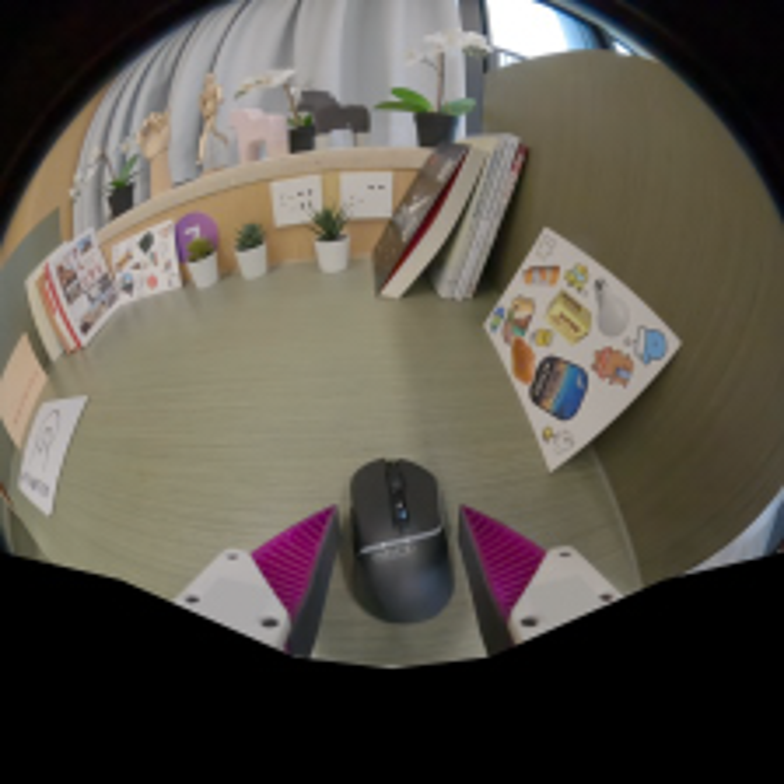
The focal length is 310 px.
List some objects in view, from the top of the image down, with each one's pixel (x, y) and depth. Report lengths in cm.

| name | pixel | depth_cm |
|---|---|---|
| book | [449, 176] | 29.0 |
| white power outlet | [365, 194] | 43.1 |
| white power outlet | [295, 201] | 42.3 |
| purple round card | [190, 225] | 41.2 |
| small potted succulent | [250, 243] | 43.2 |
| small potted succulent | [330, 243] | 42.8 |
| small potted succulent | [201, 250] | 42.2 |
| book | [446, 271] | 38.3 |
| book | [467, 285] | 39.0 |
| white paper card | [575, 344] | 22.2 |
| black computer mouse | [400, 554] | 14.3 |

